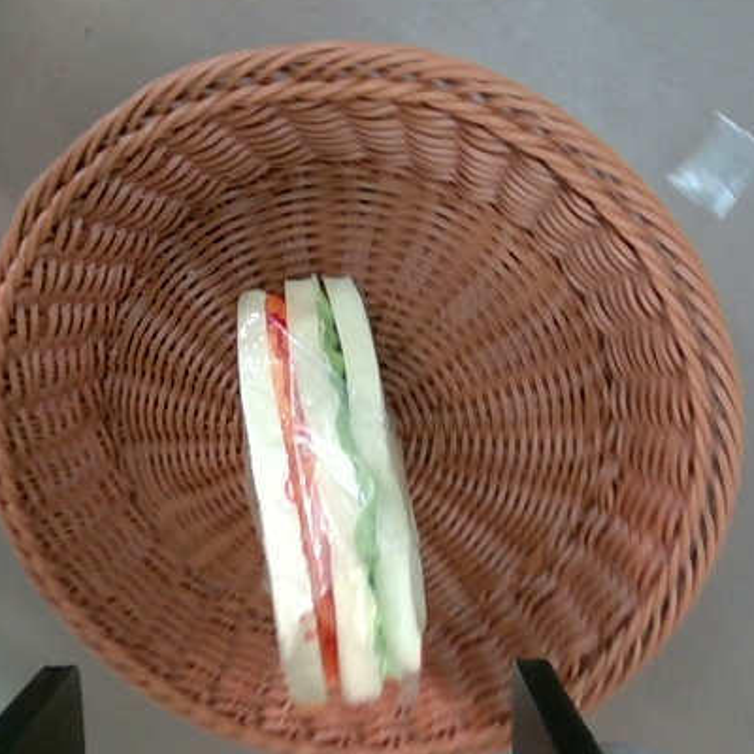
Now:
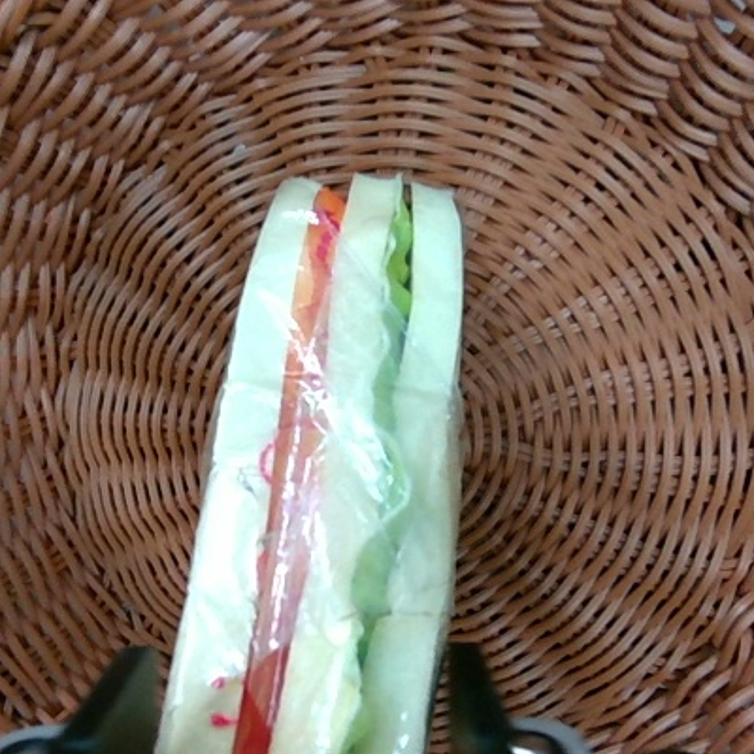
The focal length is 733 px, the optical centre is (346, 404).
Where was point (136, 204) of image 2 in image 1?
[133, 326]
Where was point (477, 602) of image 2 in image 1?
[438, 518]
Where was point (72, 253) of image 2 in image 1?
[100, 370]
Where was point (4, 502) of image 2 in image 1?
[111, 546]
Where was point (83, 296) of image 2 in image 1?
[117, 395]
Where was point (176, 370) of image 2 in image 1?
[195, 427]
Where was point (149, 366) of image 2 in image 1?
[177, 430]
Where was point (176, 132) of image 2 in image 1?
[144, 273]
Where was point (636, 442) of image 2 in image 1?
[504, 391]
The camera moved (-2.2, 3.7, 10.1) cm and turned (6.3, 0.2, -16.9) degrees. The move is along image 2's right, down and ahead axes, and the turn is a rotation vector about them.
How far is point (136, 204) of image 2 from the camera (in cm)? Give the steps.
Same point in image 1: (133, 326)
Lens distortion: small
Without the rotation = (133, 326) rotated by (-6.3, -0.2, 16.9) degrees = (152, 347)
Disparity in y = 347 - 204 = 143 px
Pixels from centre = 347 - 404 = -57 px
Depth = (focal length * move down - pixels from centre * move ahead) / disparity = (733 * 3.7 - (-57) * 10.1) / 143 = (2712.1 - (-575.7)) / 143 = 3287.8 / 143 = 23.0 cm
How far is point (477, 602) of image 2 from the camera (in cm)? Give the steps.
Same point in image 1: (438, 518)
Lens distortion: small
Without the rotation = (438, 518) rotated by (-6.3, -0.2, 16.9) degrees = (388, 623)
Disparity in x = 388 - 477 = -89 px
Pixels from centre = 388 - 346 = 42 px
Depth = (focal length * move right - pixels from centre * move ahead) / disparity = (733 * (-2.2) - 42 * 10.1) / (-89) = (-1612.6 - 424.2) / (-89) = -2036.8 / (-89) = 22.9 cm
